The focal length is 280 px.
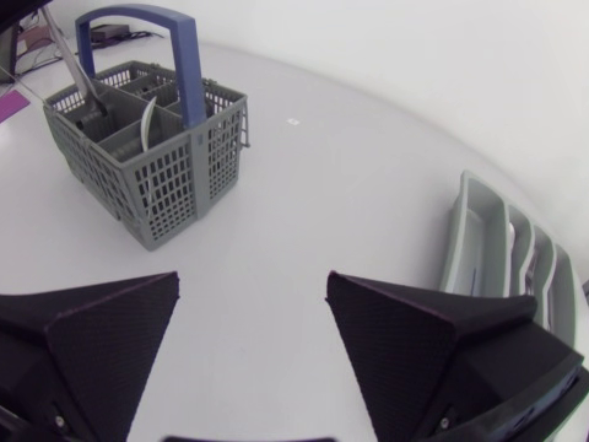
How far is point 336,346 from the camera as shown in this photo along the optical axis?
0.232 m

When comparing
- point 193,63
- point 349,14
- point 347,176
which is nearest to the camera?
point 193,63

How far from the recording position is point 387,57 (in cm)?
54.1

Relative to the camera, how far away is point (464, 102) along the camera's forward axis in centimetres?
51.2

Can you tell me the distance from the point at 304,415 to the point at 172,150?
0.239 m

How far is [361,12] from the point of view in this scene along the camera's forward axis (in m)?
0.495

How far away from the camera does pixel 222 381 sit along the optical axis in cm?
19.4

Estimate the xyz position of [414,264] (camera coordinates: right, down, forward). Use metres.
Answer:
(0.143, 0.052, 0.307)

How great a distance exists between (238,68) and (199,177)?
488 millimetres

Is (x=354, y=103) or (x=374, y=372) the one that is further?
(x=354, y=103)

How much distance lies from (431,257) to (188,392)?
0.991 ft

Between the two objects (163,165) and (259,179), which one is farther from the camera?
(259,179)

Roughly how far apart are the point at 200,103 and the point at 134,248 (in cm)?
16.3

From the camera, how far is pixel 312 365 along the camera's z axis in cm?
21.8

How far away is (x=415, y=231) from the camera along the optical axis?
0.343 m

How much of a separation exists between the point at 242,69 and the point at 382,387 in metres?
0.691

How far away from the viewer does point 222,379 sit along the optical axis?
19.5 cm

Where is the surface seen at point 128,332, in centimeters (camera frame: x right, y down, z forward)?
(-4.4, 3.1, 6.2)

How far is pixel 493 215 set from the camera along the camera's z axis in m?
0.352

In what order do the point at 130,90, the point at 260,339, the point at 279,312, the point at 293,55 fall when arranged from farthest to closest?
the point at 293,55 → the point at 130,90 → the point at 279,312 → the point at 260,339

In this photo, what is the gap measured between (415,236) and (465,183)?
0.370ft

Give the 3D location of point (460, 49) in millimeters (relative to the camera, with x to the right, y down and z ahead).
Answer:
(376, -355, 440)

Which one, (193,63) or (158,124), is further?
(158,124)
